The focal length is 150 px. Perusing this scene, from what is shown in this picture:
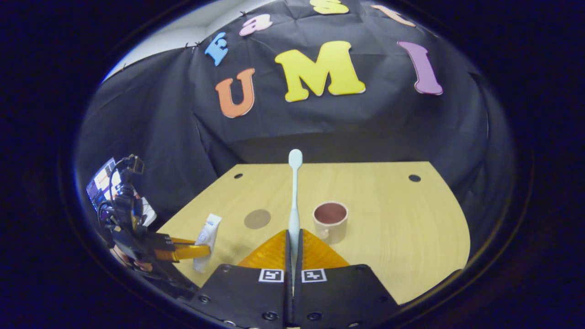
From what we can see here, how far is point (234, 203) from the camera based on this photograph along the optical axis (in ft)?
1.927

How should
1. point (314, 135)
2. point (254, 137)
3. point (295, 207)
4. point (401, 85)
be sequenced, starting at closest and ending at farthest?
point (295, 207) < point (401, 85) < point (314, 135) < point (254, 137)

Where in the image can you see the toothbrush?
[294,196]

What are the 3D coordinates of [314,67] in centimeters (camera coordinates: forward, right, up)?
(55.5, 10.3, 56.2)

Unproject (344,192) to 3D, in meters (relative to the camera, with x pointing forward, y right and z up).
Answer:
(0.541, 0.197, -0.105)

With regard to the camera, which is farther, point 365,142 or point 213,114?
point 213,114

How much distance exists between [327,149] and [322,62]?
1.707ft

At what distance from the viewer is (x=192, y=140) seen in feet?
2.804

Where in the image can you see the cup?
(330, 221)

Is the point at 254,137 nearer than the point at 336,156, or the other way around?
the point at 336,156

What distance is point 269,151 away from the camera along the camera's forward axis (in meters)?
0.895

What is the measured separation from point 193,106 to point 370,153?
1.362 metres

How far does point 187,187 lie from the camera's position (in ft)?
2.606

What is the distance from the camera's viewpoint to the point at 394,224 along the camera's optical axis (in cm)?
32.6

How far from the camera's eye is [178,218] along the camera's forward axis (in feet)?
1.719

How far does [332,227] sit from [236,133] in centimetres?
92.9

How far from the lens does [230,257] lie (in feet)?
0.996

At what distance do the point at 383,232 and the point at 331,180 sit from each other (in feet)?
1.223

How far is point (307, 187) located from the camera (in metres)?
0.621

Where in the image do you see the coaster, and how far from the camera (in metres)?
(257,218), 0.469 metres
